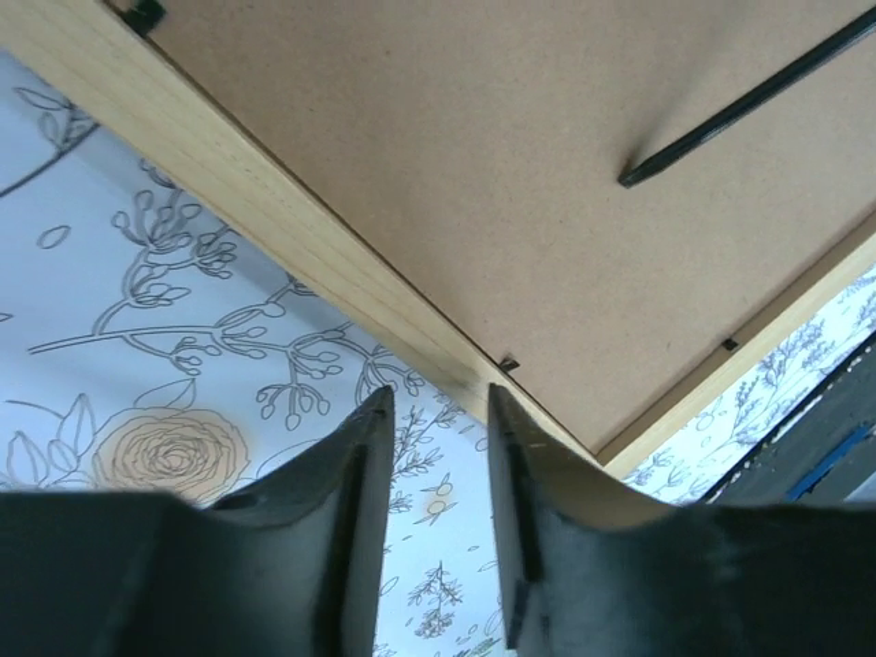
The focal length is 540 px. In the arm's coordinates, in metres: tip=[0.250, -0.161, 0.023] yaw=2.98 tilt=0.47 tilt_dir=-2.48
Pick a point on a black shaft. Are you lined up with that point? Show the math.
Black shaft: at (853, 28)
Where the gripper would land: (433, 390)
Gap right in the picture ≈ 0.085 m
Gap up in the picture ≈ 0.090 m
Picture right, in the arm's axes = (cos(yaw), sin(yaw)) = (cos(2.98), sin(2.98)) = (-0.987, 0.161)
Picture up, in the arm's axes = (-sin(yaw), cos(yaw)) = (-0.161, -0.987)
Move = gap right × picture right + gap up × picture up = 0.085 × (-0.987, 0.161) + 0.090 × (-0.161, -0.987) = (-0.098, -0.075) m
New position = tip + move = (0.250, -0.161) + (-0.098, -0.075) = (0.152, -0.236) m
Length of the move = √((-0.098)² + (-0.075)²) = 0.123 m
Lined up (within 0.02 m)? 0.123 ≥ 0.02, so no
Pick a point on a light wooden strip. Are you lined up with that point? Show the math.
Light wooden strip: at (850, 259)
Where the gripper would land: (433, 390)
Gap right in the picture ≈ 0.159 m
Gap up in the picture ≈ 0.017 m
Picture right, in the arm's axes = (cos(yaw), sin(yaw)) = (cos(2.98), sin(2.98)) = (-0.987, 0.161)
Picture up, in the arm's axes = (-sin(yaw), cos(yaw)) = (-0.161, -0.987)
Move = gap right × picture right + gap up × picture up = 0.159 × (-0.987, 0.161) + 0.017 × (-0.161, -0.987) = (-0.160, 0.009) m
New position = tip + move = (0.250, -0.161) + (-0.160, 0.009) = (0.090, -0.152) m
Length of the move = √((-0.160)² + 0.009²) = 0.160 m
Lined up (within 0.02 m)? 0.160 ≥ 0.02, so no
